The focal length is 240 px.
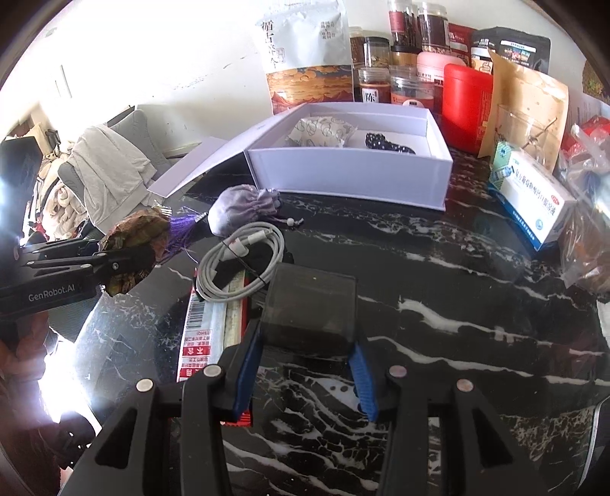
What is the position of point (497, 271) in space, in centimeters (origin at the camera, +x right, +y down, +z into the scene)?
(17.9, 0.7, 16.0)

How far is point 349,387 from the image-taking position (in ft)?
0.438

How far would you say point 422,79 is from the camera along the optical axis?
29.9cm

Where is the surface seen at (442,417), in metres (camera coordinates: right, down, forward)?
(0.052, 0.057, 0.062)

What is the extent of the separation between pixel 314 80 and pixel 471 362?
0.471 m

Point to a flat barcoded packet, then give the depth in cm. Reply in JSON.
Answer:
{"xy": [202, 336], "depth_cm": 16.0}

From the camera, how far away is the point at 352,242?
21.0 cm

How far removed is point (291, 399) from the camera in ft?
0.439

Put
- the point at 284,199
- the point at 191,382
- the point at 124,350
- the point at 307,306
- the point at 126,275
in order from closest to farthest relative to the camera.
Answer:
the point at 191,382 < the point at 307,306 < the point at 126,275 < the point at 124,350 < the point at 284,199

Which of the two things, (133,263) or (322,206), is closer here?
(133,263)

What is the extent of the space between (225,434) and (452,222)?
275mm

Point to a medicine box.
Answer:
(534, 202)

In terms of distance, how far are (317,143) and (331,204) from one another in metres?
0.133

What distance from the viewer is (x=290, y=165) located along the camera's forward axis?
0.806 ft

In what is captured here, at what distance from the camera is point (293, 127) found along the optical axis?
33.7cm

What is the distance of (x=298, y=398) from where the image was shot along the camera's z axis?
134 mm

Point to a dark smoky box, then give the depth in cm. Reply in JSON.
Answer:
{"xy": [311, 305], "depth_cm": 11.2}

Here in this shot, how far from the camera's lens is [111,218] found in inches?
25.08

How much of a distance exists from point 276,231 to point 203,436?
0.524 ft

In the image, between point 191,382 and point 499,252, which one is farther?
point 499,252
